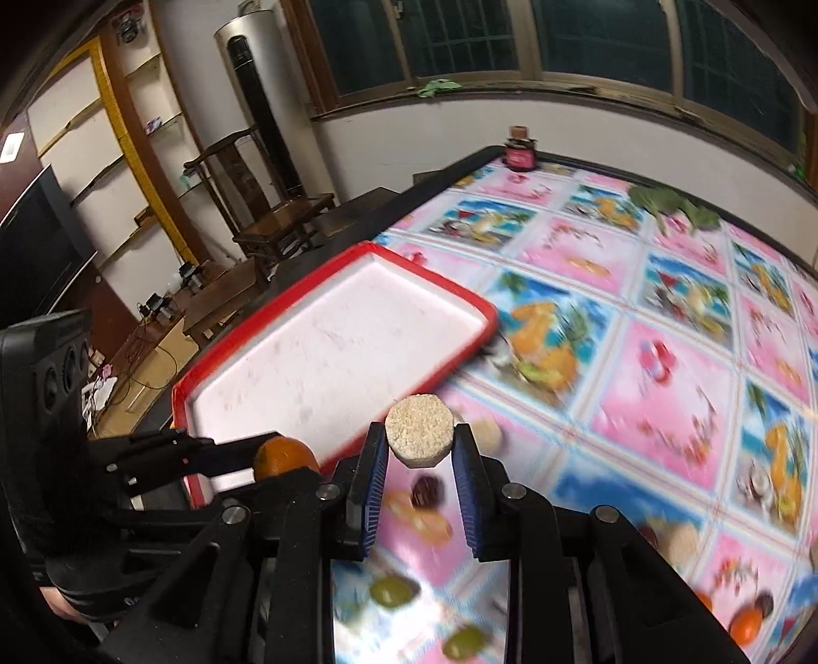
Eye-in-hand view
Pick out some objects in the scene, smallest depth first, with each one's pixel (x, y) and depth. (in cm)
- orange fruit: [277, 456]; 14.1 cm
- green olive: [390, 591]; 14.4 cm
- white tray red rim: [216, 356]; 30.3 cm
- dark glass jar: [520, 155]; 47.5 cm
- wooden chair: [232, 186]; 126.9 cm

